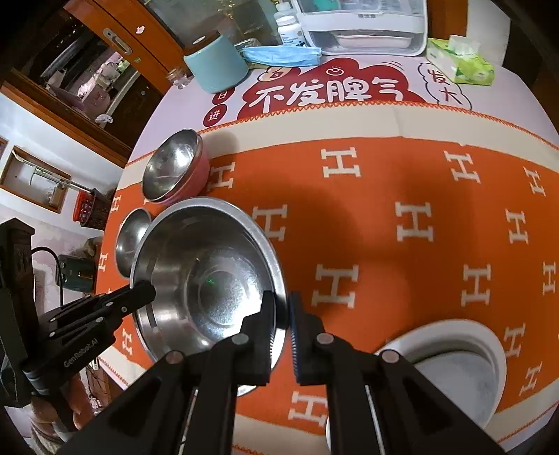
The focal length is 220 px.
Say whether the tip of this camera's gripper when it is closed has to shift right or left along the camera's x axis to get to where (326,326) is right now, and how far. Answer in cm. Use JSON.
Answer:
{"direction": "right", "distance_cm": 4.7}

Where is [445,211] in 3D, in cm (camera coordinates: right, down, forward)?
(19.1, -3.3, 19.1)

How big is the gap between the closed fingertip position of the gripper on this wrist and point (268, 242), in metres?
0.037

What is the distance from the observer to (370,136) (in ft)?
0.797

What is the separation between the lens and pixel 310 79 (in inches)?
12.10

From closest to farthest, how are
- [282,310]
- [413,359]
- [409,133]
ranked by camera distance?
1. [282,310]
2. [413,359]
3. [409,133]

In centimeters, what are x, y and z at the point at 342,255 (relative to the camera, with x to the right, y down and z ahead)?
(6.7, 1.5, 22.2)

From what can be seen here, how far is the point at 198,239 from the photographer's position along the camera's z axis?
0.582 ft

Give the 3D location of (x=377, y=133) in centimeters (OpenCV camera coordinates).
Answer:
(13.1, -14.4, 24.0)

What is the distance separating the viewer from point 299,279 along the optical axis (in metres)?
0.231

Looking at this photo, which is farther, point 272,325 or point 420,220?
point 420,220

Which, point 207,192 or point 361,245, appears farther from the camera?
point 207,192

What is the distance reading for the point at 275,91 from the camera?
325mm

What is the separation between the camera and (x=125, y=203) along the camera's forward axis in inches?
15.62

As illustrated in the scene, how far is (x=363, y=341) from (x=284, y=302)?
13.4 cm

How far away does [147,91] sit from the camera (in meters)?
1.034

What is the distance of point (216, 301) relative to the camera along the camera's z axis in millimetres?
181

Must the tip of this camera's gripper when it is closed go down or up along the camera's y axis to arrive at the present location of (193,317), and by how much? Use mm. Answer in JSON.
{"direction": "down", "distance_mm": 37}

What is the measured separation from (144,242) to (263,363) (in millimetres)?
149

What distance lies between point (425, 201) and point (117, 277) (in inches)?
21.44

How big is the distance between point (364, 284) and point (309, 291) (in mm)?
59

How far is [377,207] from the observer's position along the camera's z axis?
0.723ft

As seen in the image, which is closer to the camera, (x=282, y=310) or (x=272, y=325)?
(x=272, y=325)

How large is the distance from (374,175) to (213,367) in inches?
9.75

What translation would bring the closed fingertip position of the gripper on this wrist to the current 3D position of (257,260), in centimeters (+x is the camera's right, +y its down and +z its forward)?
(-1.9, -2.1, 3.3)

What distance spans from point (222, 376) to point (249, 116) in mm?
375

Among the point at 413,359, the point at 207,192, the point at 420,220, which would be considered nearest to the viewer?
the point at 413,359
